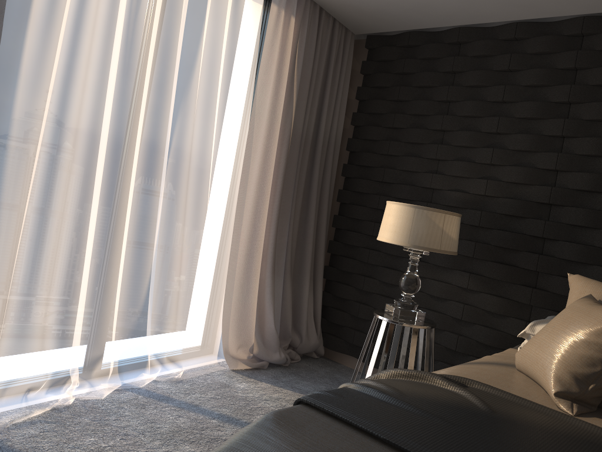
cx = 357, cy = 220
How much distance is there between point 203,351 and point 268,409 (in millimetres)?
674

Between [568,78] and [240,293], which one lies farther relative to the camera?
[240,293]

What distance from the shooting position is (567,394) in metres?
1.74

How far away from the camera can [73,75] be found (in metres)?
2.22

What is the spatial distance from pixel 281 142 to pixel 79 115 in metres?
1.35

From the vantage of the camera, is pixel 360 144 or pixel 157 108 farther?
pixel 360 144

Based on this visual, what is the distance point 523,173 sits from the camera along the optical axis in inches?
122

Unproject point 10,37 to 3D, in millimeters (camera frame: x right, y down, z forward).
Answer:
(-1337, -706, 1993)

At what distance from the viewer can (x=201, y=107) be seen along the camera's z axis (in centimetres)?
290

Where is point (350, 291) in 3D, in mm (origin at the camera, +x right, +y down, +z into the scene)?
(-58, 518, 3822)

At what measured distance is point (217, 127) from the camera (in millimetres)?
3055

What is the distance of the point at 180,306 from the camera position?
302 cm

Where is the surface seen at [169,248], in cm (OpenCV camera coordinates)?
(-104, 15, 285)

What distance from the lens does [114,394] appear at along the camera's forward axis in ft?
8.70

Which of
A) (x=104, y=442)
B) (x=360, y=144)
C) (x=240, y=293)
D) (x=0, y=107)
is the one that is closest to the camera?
(x=0, y=107)

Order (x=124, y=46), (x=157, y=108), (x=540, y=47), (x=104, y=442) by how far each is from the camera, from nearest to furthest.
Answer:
(x=104, y=442)
(x=124, y=46)
(x=157, y=108)
(x=540, y=47)

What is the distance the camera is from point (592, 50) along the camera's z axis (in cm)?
294

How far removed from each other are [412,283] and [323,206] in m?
1.26

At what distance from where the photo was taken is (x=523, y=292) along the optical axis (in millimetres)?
3032

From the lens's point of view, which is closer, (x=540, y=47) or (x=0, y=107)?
(x=0, y=107)

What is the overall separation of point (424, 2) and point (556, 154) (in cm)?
124

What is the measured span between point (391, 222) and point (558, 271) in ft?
3.29

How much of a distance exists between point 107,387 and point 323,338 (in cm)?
168
